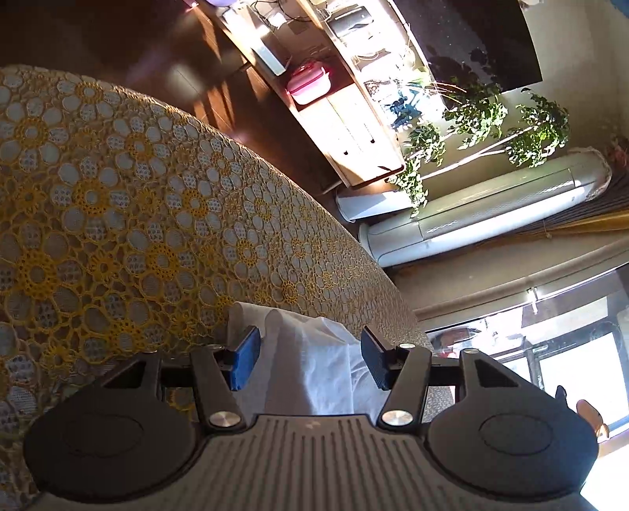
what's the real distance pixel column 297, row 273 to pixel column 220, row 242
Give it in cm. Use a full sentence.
A straight line from pixel column 297, row 273 to pixel column 220, row 242 would be 8.2 centimeters long.

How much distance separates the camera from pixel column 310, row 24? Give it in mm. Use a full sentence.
The depth of pixel column 310, row 24 is 1166 millimeters.

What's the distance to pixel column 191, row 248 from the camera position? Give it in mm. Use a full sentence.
The range from the camera to pixel column 191, row 248 is 159 millimeters.

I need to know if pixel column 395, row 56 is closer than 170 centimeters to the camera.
Yes

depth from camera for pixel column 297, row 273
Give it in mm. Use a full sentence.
Looking through the camera, pixel column 297, row 273 is about 245 millimeters away.

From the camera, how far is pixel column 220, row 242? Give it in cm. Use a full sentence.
Pixel column 220, row 242 is at a depth of 18.0 centimeters.

